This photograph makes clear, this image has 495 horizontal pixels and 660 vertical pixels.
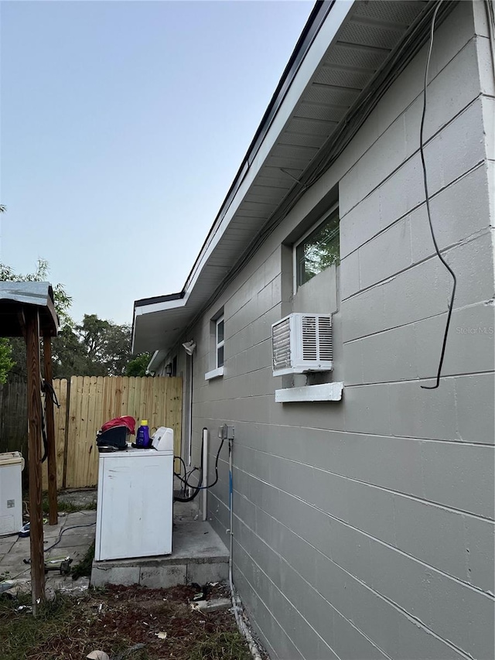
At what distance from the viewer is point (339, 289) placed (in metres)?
2.44

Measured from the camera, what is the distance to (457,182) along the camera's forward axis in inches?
58.6

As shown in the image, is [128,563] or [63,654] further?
[128,563]

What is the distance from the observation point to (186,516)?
5.80 metres

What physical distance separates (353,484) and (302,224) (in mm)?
1671

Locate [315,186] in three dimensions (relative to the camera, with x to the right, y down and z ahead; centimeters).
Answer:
(41, -85, 272)

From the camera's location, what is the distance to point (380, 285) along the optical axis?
193 cm

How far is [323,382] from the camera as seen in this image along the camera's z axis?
2.52 m

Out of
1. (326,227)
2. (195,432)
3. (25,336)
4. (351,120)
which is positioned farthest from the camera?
(195,432)

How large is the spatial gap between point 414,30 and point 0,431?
8.14 metres

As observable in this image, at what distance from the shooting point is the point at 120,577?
4.03 meters

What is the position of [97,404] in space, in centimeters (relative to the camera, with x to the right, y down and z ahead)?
(-269, 133, 818)

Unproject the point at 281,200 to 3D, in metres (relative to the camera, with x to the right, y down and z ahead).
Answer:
(0.24, -0.91, 3.22)

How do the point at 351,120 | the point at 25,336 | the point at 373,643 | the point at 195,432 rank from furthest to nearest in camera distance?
the point at 195,432, the point at 25,336, the point at 351,120, the point at 373,643

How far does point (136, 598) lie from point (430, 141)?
3.97 m

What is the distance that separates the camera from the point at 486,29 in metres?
1.46

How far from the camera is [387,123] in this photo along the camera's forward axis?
6.38 feet

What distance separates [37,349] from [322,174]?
2.72 meters

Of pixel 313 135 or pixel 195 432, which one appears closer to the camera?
pixel 313 135

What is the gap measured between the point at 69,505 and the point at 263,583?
4.39 metres

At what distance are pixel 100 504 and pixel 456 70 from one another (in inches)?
164

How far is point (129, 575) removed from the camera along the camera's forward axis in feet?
13.3

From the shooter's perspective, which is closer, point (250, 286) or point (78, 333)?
point (250, 286)
